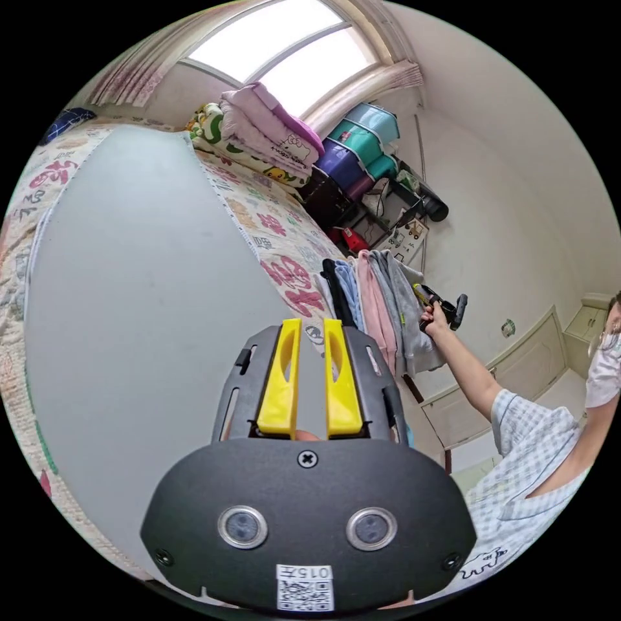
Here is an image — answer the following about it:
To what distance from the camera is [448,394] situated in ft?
7.400

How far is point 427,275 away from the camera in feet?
7.328

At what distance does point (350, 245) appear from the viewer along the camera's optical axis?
2189mm

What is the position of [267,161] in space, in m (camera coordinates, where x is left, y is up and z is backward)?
(0.349, 1.209, -1.083)

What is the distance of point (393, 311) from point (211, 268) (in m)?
0.549

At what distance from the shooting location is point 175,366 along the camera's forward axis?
0.563 ft

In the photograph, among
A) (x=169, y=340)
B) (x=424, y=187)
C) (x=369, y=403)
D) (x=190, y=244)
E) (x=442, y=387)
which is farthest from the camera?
(x=442, y=387)

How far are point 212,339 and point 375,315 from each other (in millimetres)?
508

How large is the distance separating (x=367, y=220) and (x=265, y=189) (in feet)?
6.291

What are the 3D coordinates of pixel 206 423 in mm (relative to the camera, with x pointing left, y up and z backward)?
(114, -114, -155)

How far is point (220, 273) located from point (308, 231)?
0.980 m

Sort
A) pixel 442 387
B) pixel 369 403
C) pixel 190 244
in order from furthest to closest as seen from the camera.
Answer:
pixel 442 387 > pixel 190 244 > pixel 369 403

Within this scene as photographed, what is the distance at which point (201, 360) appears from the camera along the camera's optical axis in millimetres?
200

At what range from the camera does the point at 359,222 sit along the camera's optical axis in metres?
2.567

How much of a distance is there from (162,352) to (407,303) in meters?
0.680

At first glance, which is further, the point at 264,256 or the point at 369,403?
the point at 264,256

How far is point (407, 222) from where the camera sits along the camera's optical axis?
6.220ft

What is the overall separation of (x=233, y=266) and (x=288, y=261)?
33.1cm

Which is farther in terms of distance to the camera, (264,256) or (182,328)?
(264,256)

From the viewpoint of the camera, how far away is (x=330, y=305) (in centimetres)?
67.9

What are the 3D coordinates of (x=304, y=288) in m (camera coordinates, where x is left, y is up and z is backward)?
(0.028, 0.098, -0.636)

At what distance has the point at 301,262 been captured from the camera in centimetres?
74.9

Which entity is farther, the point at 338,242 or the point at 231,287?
the point at 338,242
